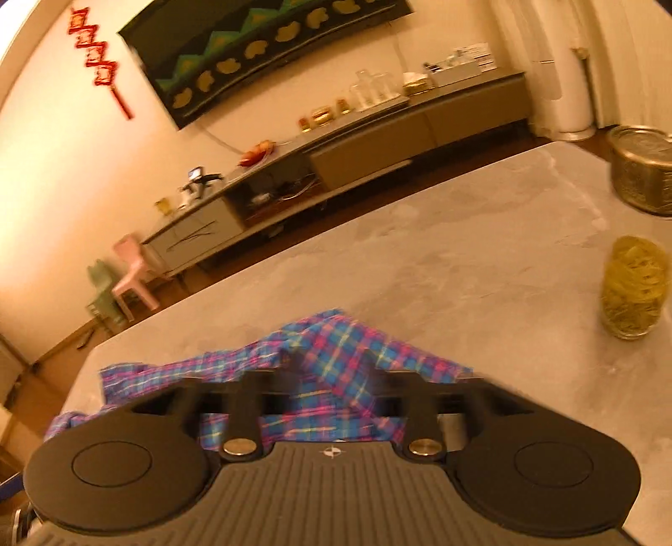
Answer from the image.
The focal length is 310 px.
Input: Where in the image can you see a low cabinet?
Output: column 336, row 156
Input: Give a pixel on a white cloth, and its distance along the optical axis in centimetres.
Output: Can't see any white cloth
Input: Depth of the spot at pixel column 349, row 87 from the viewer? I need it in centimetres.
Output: 148 centimetres
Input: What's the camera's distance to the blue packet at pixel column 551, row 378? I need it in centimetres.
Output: Can't see any blue packet
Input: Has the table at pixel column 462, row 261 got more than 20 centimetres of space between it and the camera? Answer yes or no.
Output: Yes
